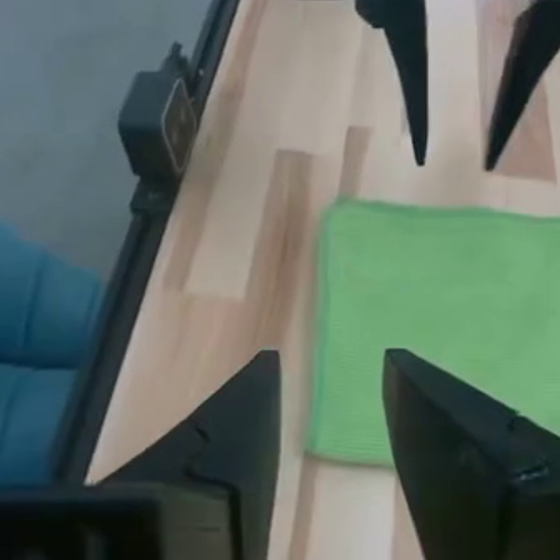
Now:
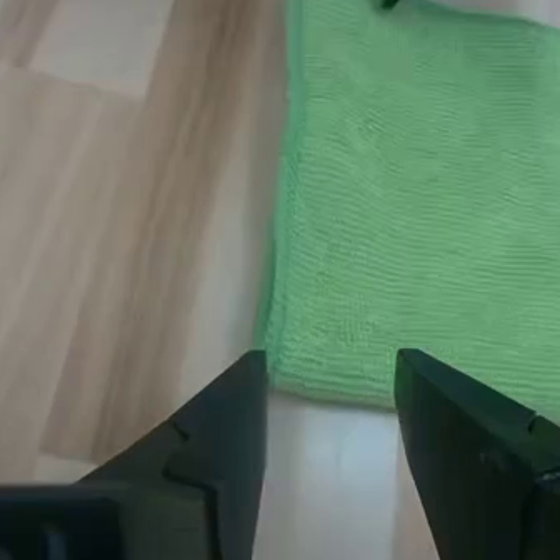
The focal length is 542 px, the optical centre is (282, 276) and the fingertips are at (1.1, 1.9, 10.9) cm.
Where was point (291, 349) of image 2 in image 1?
[324, 434]
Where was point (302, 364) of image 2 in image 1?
[331, 443]
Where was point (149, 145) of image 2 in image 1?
[246, 327]
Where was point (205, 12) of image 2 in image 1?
[274, 241]
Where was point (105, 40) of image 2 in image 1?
[221, 268]
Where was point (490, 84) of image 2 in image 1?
[455, 256]
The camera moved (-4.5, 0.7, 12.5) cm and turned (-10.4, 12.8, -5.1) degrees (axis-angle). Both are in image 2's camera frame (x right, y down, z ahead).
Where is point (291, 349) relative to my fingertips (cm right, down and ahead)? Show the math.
Same point in image 1: (324, 434)
Lens distortion: small
Without the rotation = (324, 434) rotated by (10.4, -12.8, 5.1) degrees = (193, 330)
Shift in x = 193 - 291 = -98 px
Pixels from centre = 193 - 282 = -89 px
Depth = (focal length * move right - pixels from centre * move ahead) / shift = (542 * (-4.5) - (-89) * 12.5) / (-98) = (-2439 - (-1112.5)) / (-98) = -1326.5 / (-98) = 13.5 cm
Right of the camera = (x - centre x) * depth / focal length = (291 - 282) * 13.5 / 542 = 0.2 cm
Down from the camera = (y - centre y) * depth / focal length = (349 - 276) * 13.5 / 542 = 1.8 cm
From the fingertips = (right, down, depth) - fingertips = (0.2, 1.8, 13.5) - (1.1, 1.9, 10.9) = (-0.9, -0.1, 2.6) cm
Would closing now pinch that exact spot? no
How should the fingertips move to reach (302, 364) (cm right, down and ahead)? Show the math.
Same point in image 1: (331, 443)
Lens distortion: small
Without the rotation = (331, 443) rotated by (10.4, -12.8, 5.1) degrees = (199, 339)
Shift in x = 199 - 302 = -103 px
Pixels from centre = 199 - 282 = -83 px
Depth = (focal length * move right - pixels from centre * move ahead) / shift = (542 * (-4.5) - (-83) * 12.5) / (-103) = (-2439 - (-1037.5)) / (-103) = -1401.5 / (-103) = 13.6 cm
Right of the camera = (x - centre x) * depth / focal length = (302 - 282) * 13.6 / 542 = 0.5 cm
Down from the camera = (y - centre y) * depth / focal length = (364 - 276) * 13.6 / 542 = 2.2 cm
From the fingertips = (right, down, depth) - fingertips = (0.5, 2.2, 13.6) - (1.1, 1.9, 10.9) = (-0.6, 0.3, 2.7) cm
Would closing now pinch that exact spot? no
